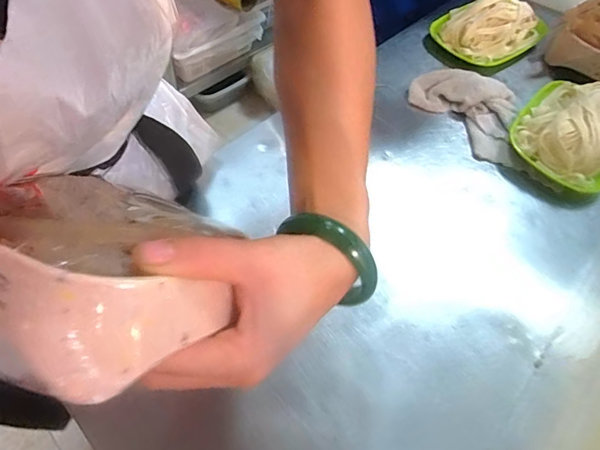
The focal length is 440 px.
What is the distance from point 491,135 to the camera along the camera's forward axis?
20.17 inches

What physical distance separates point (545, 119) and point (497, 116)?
5.0 centimetres

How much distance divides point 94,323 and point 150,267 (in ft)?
0.092

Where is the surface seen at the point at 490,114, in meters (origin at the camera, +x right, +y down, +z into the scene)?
(0.224, -0.132, 0.521)

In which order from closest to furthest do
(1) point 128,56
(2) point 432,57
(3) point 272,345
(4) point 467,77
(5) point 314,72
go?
(1) point 128,56, (3) point 272,345, (5) point 314,72, (4) point 467,77, (2) point 432,57

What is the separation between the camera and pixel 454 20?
1.969ft

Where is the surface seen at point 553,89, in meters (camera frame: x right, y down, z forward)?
(0.316, -0.171, 0.553)

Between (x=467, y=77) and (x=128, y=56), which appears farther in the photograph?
(x=467, y=77)

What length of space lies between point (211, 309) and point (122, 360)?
4.4 cm

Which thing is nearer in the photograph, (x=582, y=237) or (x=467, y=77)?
(x=582, y=237)

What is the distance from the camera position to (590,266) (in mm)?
436

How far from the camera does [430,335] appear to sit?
392mm

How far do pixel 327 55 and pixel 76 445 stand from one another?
3.475 feet

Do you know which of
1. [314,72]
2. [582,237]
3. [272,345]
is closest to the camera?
[272,345]

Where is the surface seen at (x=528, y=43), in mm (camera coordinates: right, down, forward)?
(315, -253, 606)

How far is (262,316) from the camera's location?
20.1 centimetres

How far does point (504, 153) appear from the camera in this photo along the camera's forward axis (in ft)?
1.646

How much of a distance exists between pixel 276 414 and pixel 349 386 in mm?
61

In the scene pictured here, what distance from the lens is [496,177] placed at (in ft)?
1.598

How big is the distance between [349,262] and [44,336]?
0.143 m

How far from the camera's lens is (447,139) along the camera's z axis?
51.3cm

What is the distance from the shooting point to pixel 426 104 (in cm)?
53.8
